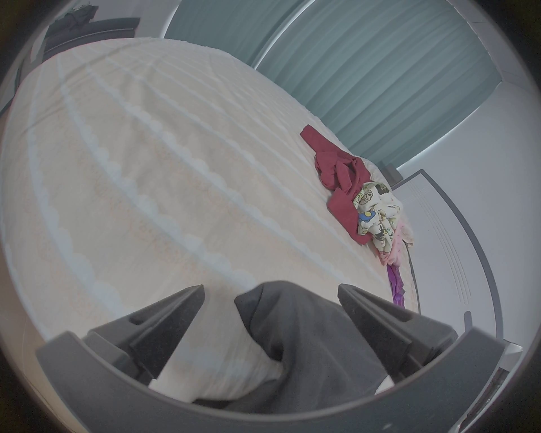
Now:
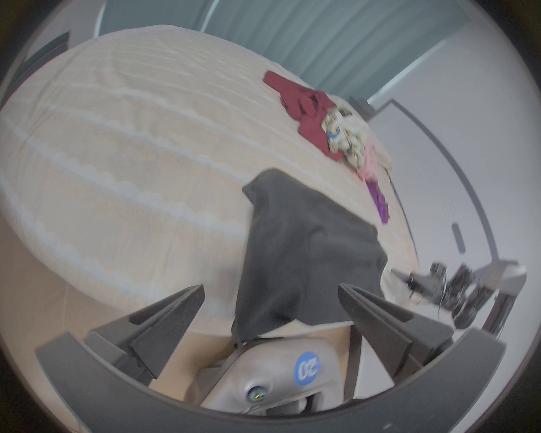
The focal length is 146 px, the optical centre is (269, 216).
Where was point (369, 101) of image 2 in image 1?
[399, 168]
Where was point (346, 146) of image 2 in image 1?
[377, 231]
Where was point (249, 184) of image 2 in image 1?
[246, 293]
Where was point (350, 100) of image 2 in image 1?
[380, 166]
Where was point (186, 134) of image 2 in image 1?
[181, 197]
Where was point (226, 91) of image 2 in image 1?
[255, 141]
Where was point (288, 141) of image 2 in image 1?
[313, 220]
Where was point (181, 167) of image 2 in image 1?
[157, 252]
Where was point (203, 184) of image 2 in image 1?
[180, 287]
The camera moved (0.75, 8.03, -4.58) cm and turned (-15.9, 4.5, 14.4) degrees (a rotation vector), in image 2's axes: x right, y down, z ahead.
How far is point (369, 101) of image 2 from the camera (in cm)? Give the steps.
In image 1: (399, 168)
Lens distortion: too large to triangulate
Estimated depth ≈ 110.3 cm
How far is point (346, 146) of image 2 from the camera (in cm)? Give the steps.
In image 1: (377, 231)
Lens distortion: too large to triangulate
Estimated depth ≈ 33.8 cm
